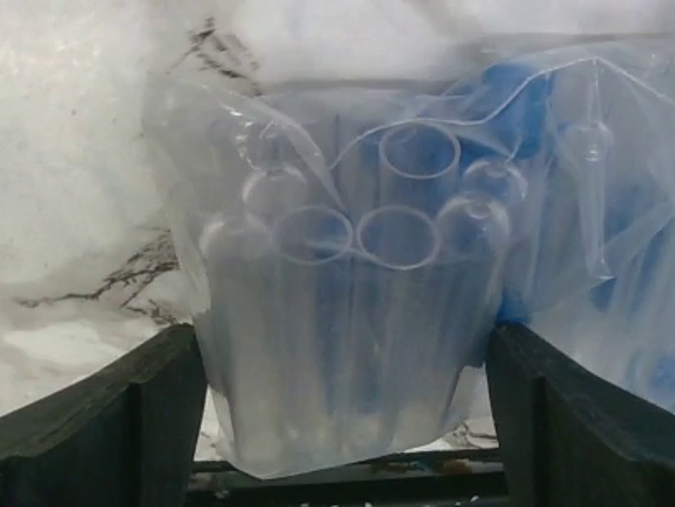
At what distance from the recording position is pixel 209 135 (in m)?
0.13

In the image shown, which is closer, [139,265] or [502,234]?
[502,234]

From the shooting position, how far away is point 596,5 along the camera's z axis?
130 mm

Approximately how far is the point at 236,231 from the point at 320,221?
0.02 meters

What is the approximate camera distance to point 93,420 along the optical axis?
0.310 feet

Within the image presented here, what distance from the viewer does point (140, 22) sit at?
12.6cm

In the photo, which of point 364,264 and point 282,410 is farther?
point 282,410

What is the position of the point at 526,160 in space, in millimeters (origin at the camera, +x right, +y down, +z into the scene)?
(39, -19, 133)

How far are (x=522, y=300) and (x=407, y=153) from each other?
0.04m

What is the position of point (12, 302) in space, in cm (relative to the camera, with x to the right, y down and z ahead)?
(-7.9, 1.2, 16.0)

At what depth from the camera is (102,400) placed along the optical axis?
10.0 centimetres

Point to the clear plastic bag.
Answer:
[367,254]

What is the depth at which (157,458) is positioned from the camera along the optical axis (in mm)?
121

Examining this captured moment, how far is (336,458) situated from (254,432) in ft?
0.07

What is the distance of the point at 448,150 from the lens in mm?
130

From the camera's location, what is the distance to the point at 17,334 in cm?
16.5

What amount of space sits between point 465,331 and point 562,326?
0.081 feet

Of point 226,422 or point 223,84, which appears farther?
point 226,422
